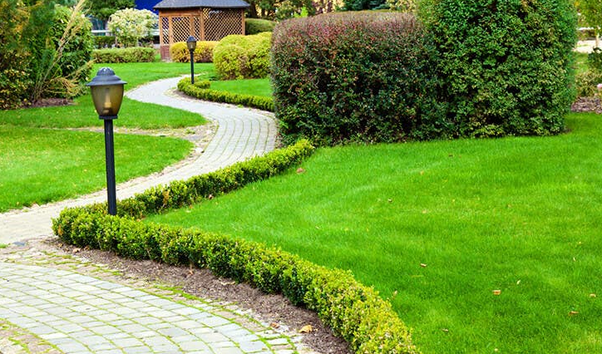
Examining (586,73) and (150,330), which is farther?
(586,73)

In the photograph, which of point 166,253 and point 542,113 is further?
point 542,113

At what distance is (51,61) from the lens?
19428 millimetres

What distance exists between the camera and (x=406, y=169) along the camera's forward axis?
9.82 m

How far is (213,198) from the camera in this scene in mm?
9067

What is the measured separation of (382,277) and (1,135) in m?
10.2

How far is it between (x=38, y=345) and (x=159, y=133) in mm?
10249

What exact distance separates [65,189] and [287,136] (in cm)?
384

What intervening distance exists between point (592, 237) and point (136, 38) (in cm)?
3719

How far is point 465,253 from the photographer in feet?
21.6

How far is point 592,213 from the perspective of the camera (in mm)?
7636

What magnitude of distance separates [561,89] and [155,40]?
1757 inches

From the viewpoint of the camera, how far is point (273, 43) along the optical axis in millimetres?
12328

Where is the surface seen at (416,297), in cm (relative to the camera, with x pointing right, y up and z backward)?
(79, -83, -565)

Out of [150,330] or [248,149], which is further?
[248,149]

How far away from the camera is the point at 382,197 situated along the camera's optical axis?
27.9 ft

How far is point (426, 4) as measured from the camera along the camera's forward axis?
12.0 m

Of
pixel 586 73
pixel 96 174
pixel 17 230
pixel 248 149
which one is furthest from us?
pixel 586 73

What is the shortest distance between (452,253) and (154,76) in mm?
22513

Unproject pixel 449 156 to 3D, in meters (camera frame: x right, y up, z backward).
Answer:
(1.88, 0.26, -10.55)

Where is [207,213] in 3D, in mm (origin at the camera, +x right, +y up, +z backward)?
(-952, -368, -8228)

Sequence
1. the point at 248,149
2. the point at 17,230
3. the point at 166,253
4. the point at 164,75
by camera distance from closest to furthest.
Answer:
the point at 166,253 → the point at 17,230 → the point at 248,149 → the point at 164,75

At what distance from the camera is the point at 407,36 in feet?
38.7
